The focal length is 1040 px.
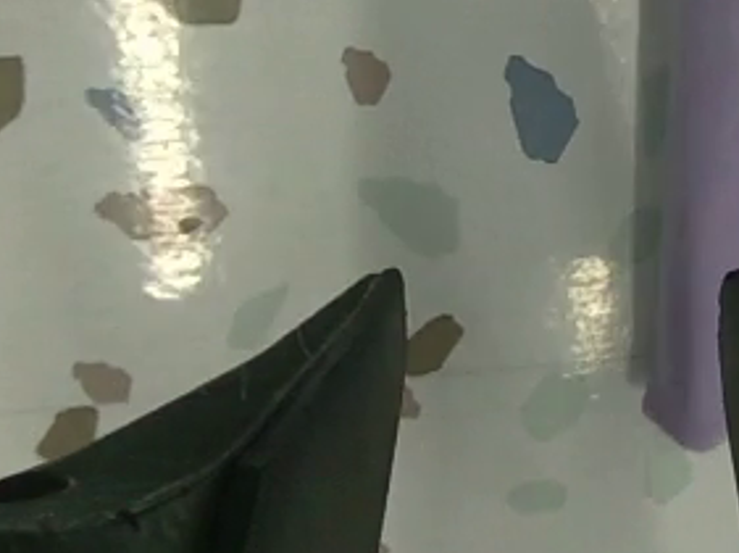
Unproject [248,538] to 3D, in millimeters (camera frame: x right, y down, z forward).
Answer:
(-9, 20, 86)

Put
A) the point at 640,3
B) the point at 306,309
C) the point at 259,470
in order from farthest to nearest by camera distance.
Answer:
the point at 306,309 → the point at 640,3 → the point at 259,470

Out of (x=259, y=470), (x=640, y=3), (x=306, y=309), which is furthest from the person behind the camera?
(x=306, y=309)

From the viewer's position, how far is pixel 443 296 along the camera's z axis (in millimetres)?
190

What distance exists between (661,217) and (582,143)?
0.067ft

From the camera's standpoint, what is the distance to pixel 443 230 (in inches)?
7.30

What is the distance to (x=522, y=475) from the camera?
0.203 meters

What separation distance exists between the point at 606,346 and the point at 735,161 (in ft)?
0.138

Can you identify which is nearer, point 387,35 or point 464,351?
point 387,35

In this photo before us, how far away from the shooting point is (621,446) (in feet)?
0.656

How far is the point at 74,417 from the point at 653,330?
106mm

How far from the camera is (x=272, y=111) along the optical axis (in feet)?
0.587

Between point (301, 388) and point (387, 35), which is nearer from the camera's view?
point (301, 388)

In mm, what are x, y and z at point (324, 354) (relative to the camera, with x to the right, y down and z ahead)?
(-4, 8, 115)

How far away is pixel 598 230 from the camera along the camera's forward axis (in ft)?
0.604

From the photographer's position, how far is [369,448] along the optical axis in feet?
0.424

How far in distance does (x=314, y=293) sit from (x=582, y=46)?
6.5cm

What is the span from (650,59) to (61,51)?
0.321 feet

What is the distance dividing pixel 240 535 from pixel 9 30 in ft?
0.392

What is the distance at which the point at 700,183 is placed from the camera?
0.591 feet

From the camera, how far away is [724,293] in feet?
0.536

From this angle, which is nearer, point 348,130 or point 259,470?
point 259,470

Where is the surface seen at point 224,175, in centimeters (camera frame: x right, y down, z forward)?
(-2.4, -1.8, 18.3)
